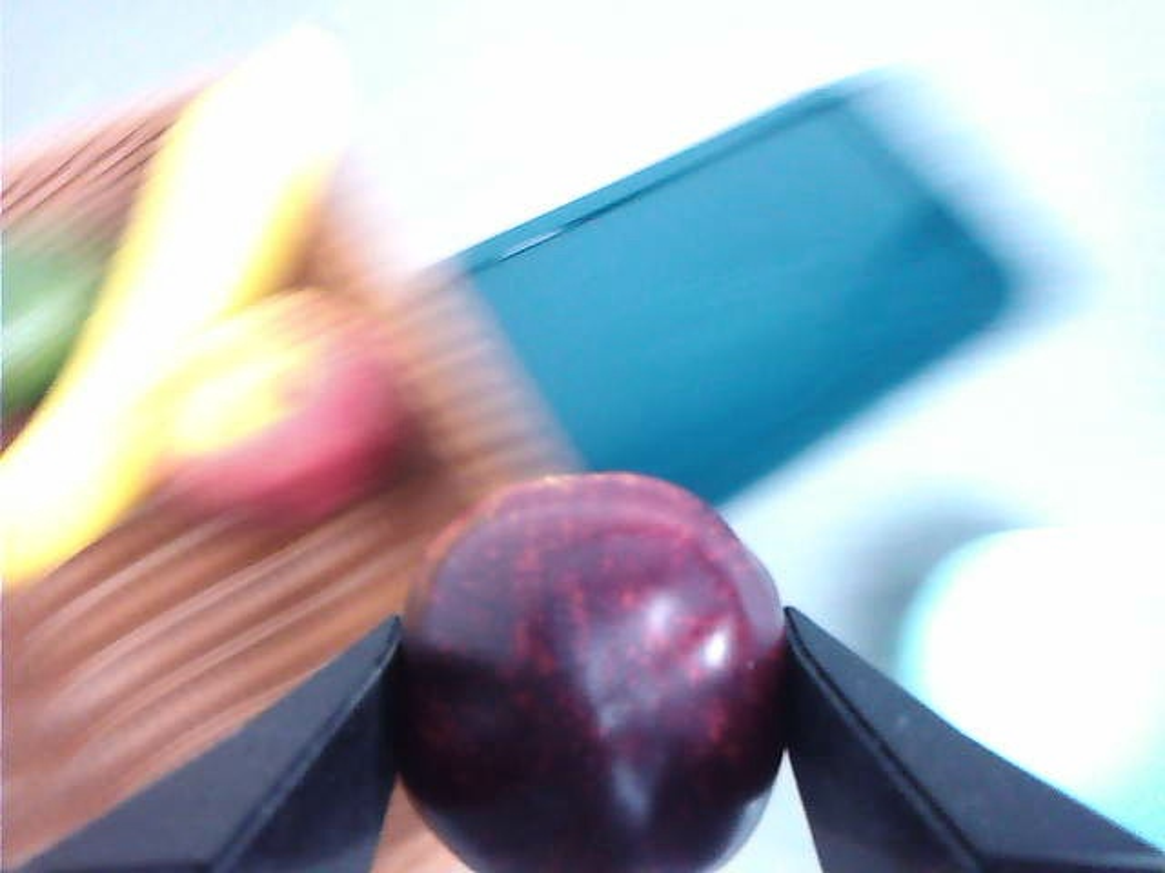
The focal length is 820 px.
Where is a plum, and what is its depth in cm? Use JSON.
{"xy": [596, 672], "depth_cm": 9.3}
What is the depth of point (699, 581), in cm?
10.2
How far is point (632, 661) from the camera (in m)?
0.093
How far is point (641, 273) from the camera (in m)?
0.376
